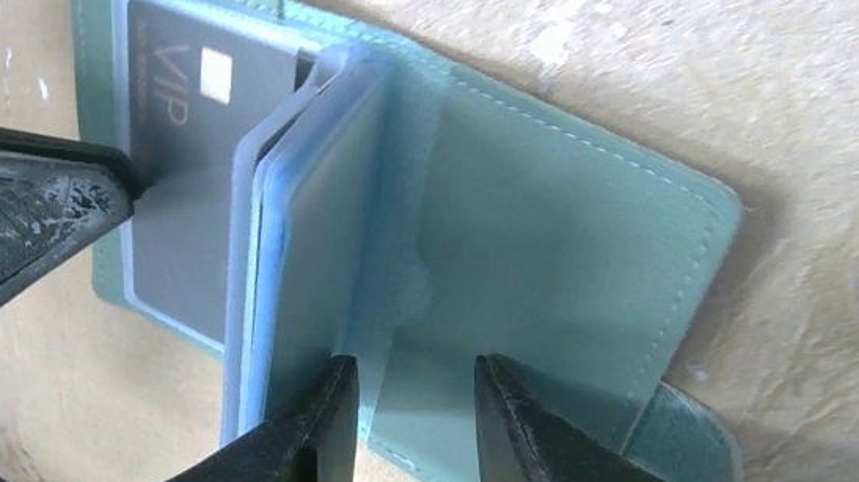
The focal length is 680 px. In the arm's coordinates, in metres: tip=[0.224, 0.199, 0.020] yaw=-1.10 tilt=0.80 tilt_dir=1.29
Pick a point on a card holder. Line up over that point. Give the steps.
Card holder: at (534, 236)
Going straight down, the gripper lands at: (437, 355)
Gap right in the image ≈ 0.022 m
Gap up in the image ≈ 0.032 m
Image right, in the arm's axes = (cos(yaw), sin(yaw)) = (cos(-1.10), sin(-1.10)) = (0.454, -0.891)
Image up, in the arm's axes = (-sin(yaw), cos(yaw)) = (0.891, 0.454)
Move = gap right × image right + gap up × image up = 0.022 × (0.454, -0.891) + 0.032 × (0.891, 0.454) = (0.039, -0.005) m
New position = tip + move = (0.224, 0.199) + (0.039, -0.005) = (0.263, 0.194) m
Distance to move = √(0.039² + (-0.005)²) = 0.039 m
Lined up already (within 0.02 m)? 0.039 ≥ 0.02, so no
